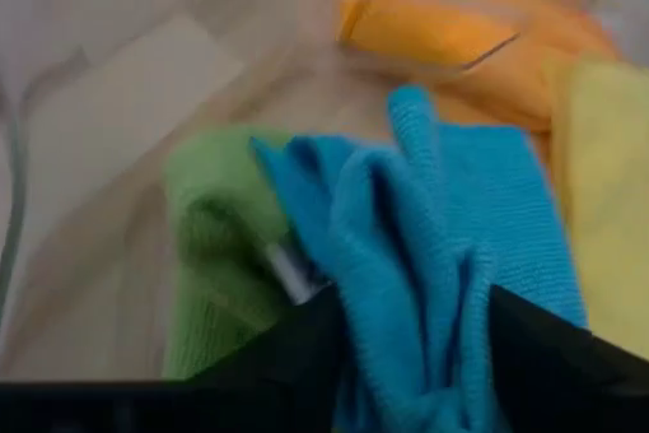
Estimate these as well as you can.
If the camera panned right, would the soft blue microfiber towel @ (426, 223)'s distance from the centre of the view grow?
A) yes B) no
Answer: B) no
Suppose the image is mirrored across its vertical midline. Is the soft blue microfiber towel @ (426, 223) then right or left of centre?
A) right B) left
Answer: B) left
